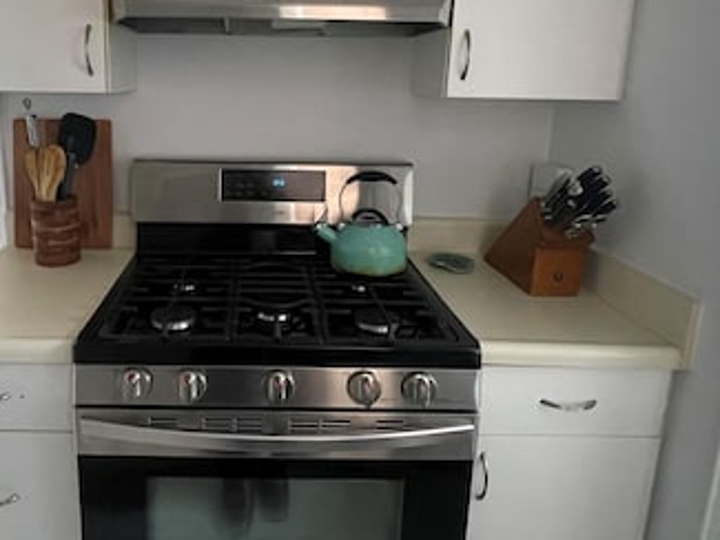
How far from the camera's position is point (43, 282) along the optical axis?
53.1 inches

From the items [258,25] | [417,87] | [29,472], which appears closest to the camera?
[29,472]

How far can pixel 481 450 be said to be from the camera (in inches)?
51.3

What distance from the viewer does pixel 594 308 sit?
1.48 m

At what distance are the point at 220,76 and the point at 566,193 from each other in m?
0.95

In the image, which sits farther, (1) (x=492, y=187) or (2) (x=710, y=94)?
(1) (x=492, y=187)

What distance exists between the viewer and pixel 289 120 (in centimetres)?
164

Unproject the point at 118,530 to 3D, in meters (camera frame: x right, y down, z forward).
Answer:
(-0.49, 0.51, 1.16)

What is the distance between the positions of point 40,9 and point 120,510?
1.09 m

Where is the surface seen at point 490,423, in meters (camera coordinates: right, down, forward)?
(0.25, 0.30, 1.29)

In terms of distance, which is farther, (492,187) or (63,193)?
(492,187)

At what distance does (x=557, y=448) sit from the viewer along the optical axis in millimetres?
1339

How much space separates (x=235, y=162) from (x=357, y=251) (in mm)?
436

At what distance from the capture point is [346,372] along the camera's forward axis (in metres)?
1.14

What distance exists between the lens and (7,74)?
46.9 inches

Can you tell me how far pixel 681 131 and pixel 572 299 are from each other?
447 mm

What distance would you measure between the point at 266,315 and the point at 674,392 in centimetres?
84

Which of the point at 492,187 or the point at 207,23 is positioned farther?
the point at 492,187

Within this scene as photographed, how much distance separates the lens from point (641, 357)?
129 centimetres

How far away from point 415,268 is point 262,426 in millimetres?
670

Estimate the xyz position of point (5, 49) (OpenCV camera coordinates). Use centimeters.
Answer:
(-82, -51, 117)

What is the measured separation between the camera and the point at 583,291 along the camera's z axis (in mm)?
1603

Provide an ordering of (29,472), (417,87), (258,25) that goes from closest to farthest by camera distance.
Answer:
(29,472)
(258,25)
(417,87)
